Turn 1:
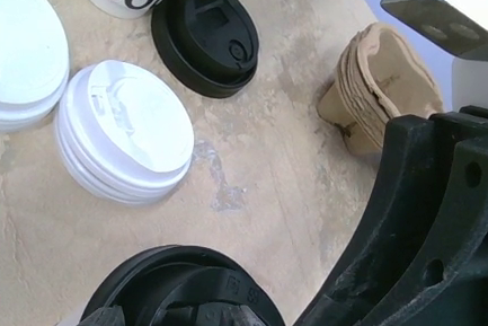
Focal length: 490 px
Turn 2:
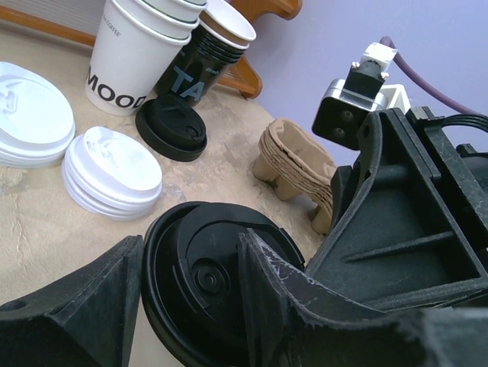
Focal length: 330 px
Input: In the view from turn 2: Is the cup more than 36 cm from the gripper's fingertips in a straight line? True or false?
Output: false
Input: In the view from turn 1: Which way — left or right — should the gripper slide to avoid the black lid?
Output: left
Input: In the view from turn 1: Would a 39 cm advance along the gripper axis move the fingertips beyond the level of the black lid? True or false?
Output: true
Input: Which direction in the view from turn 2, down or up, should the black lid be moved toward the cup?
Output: up
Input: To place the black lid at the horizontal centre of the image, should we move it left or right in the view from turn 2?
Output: right
